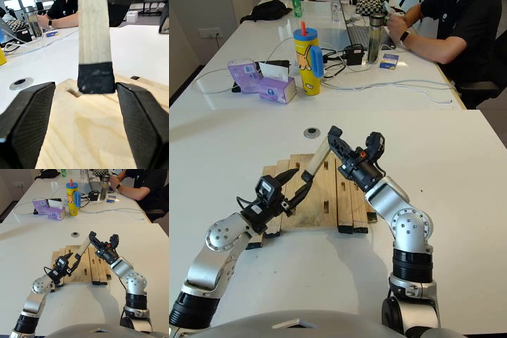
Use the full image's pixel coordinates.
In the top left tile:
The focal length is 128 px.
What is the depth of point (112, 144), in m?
0.137
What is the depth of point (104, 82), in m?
0.107
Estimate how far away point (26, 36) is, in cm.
76.0
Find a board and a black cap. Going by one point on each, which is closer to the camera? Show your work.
Board: at (85, 135), depth ≈ 15.2 cm
Black cap: at (95, 77), depth ≈ 10.9 cm
Comparison: 10.9 < 15.2
Closer to the camera: black cap
